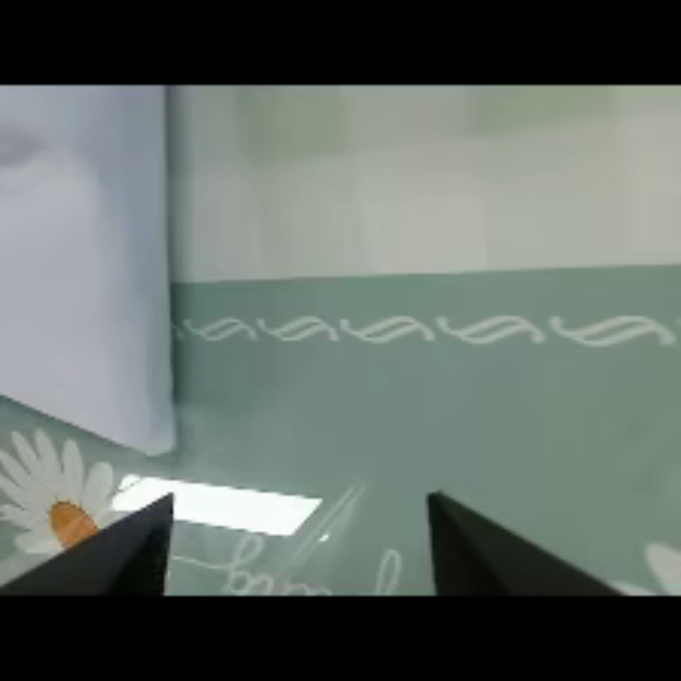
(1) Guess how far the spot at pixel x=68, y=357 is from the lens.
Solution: 31.9cm
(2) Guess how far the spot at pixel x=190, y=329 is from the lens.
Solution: 29.0cm
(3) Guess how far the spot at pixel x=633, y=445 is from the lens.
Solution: 21.9cm
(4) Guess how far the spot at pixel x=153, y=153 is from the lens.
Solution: 26.4cm
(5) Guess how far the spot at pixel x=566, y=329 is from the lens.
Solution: 21.9cm
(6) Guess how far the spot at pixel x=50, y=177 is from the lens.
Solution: 28.7cm
